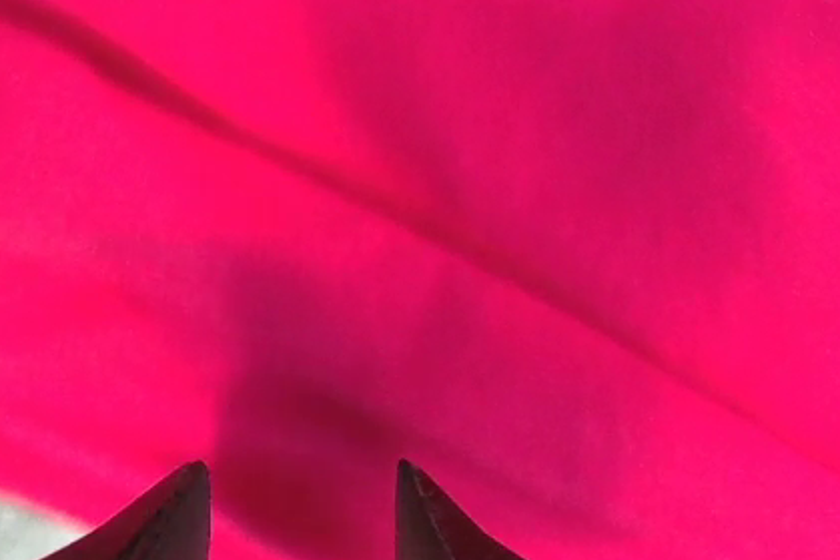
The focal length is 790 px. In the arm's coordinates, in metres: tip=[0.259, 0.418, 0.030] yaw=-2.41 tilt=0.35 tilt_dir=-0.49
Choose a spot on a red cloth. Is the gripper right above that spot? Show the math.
Red cloth: pixel (558, 207)
Where the gripper would land: (305, 459)
Error right in the image ≈ 0.042 m
Error up in the image ≈ 0.051 m
Image right, in the arm's axes = (cos(yaw), sin(yaw)) = (cos(-2.41), sin(-2.41)) = (-0.744, -0.668)
Image up, in the arm's axes = (-sin(yaw), cos(yaw)) = (0.668, -0.744)
Move = error right · image right + error up · image up = 0.042 · (-0.744, -0.668) + 0.051 · (0.668, -0.744) = (0.003, -0.066) m
Goal = tip + move = (0.259, 0.418) + (0.003, -0.066) = (0.262, 0.352) m
Distance to move = √(0.003² + (-0.066)²) = 0.066 m
Lined up (within 0.02 m)? 0.066 ≥ 0.02, so no
